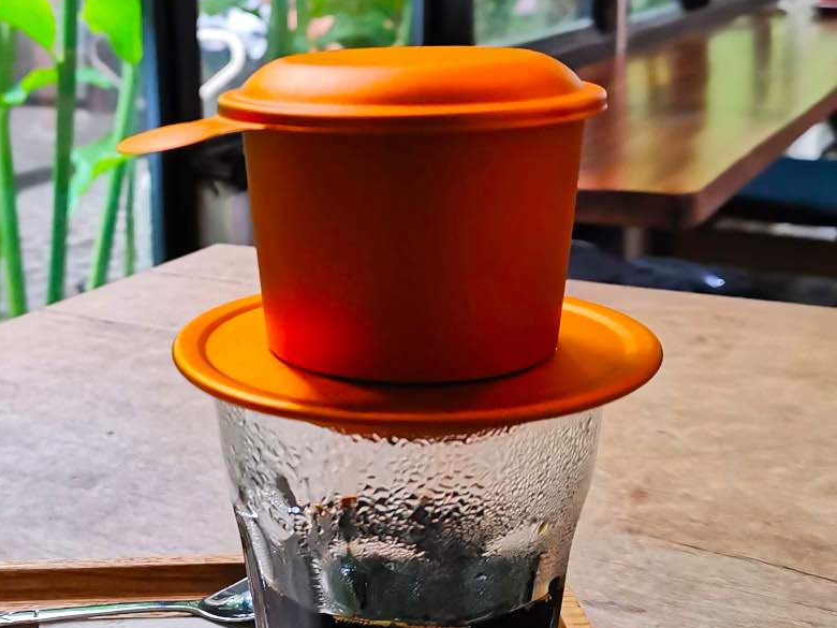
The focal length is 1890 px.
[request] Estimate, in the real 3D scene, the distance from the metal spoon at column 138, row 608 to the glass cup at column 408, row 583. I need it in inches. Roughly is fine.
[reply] Measured point to point, the metal spoon at column 138, row 608 and the glass cup at column 408, row 583 are 4 inches apart.
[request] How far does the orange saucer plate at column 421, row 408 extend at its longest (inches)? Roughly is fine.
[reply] The longest visible dimension of the orange saucer plate at column 421, row 408 is 4 inches.
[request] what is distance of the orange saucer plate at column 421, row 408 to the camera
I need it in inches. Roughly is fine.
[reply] From where the picture was taken, the orange saucer plate at column 421, row 408 is about 14 inches away.
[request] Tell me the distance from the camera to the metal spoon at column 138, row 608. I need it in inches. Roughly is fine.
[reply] The metal spoon at column 138, row 608 has a depth from the camera of 18 inches.
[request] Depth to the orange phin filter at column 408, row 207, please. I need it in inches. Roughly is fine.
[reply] The camera depth at the orange phin filter at column 408, row 207 is 14 inches.
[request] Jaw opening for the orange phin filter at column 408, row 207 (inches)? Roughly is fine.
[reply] The real width of the orange phin filter at column 408, row 207 is roughly 3 inches.
